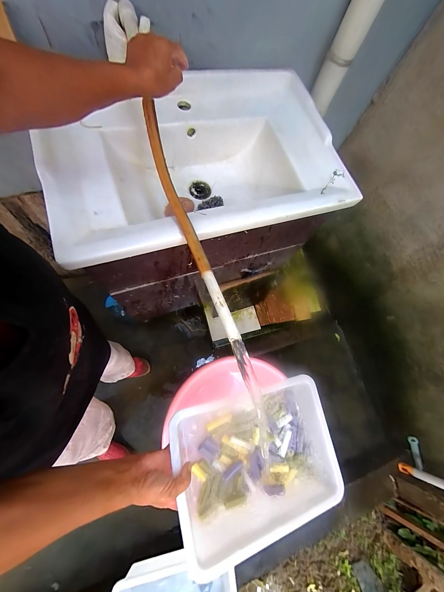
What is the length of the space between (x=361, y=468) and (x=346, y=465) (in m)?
0.069

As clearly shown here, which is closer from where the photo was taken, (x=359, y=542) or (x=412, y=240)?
(x=412, y=240)

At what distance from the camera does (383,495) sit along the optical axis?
3.387ft

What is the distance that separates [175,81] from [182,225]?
8.99 inches

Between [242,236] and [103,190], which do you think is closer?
[103,190]

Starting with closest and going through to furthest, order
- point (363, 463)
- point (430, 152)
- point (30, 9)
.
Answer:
point (30, 9)
point (430, 152)
point (363, 463)

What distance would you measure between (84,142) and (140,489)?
65.7 cm

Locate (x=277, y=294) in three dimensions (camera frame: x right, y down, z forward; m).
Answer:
(0.334, -0.010, 1.326)

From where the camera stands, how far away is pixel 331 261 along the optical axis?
1.333 metres

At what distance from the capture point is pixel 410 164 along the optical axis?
84.5 centimetres

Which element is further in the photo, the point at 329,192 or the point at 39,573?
the point at 39,573

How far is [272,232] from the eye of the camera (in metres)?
0.608

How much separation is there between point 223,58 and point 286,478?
1055mm

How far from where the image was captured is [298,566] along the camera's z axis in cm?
91.9

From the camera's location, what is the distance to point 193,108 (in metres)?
0.593

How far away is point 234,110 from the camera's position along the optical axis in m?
0.602

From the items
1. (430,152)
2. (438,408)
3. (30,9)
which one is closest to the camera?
(30,9)

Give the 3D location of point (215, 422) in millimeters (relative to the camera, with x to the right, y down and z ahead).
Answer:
(-15, 273, 472)

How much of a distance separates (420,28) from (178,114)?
829 mm

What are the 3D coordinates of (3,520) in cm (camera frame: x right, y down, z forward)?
(-22.8, 23.5, 22.8)

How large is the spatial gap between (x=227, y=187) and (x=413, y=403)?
1.235 m

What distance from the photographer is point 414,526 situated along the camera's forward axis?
3.095 ft

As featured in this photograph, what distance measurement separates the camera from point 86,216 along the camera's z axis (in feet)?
1.429
